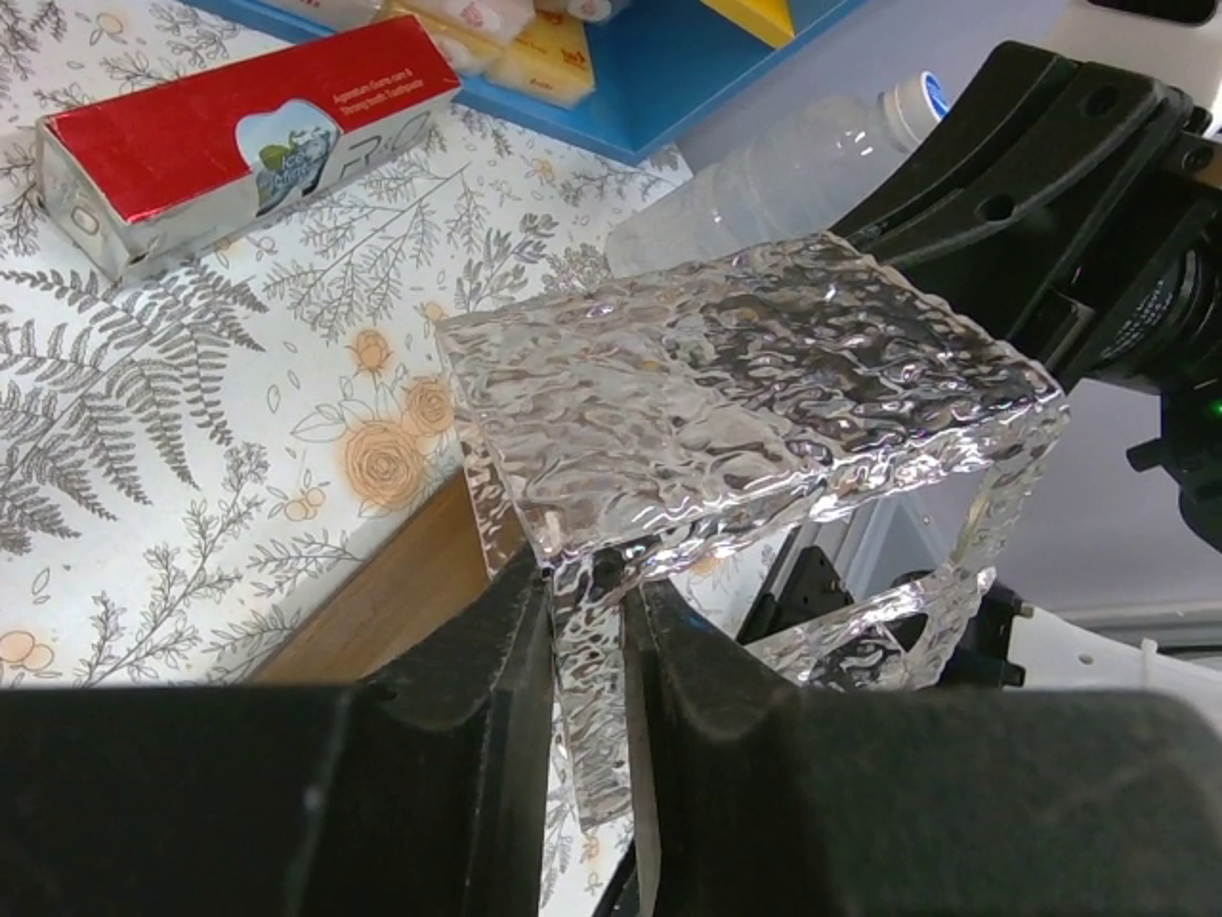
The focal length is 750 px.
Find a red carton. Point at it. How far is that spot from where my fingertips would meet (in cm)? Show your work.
Where the fingertips would meet: at (589, 556), depth: about 14.9 cm
Red carton: at (155, 172), depth: about 26.4 cm
Forward = object depth - fingertip depth = 26.4 - 14.9 = 11.5 cm
Right of the fingertips: about -15.6 cm
Down from the fingertips: about -12.2 cm
Straight-line distance = sqrt(forward^2 + right^2 + down^2) = sqrt(11.5^2 + (-15.6)^2 + (-12.2)^2) = 22.9 cm
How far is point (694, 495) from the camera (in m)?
0.12
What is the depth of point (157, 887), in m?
0.03
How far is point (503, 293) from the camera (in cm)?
42.4
